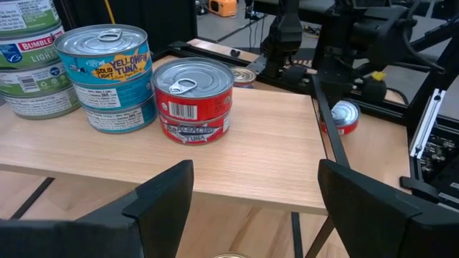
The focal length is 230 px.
### What sign is the red-labelled can at 345,110's horizontal offset from centre if leftward counts as positive, positive or negative?
negative

### Should an alarm that triggers when the red-labelled can at 345,110 is right of the gripper in the camera view stay silent?
no

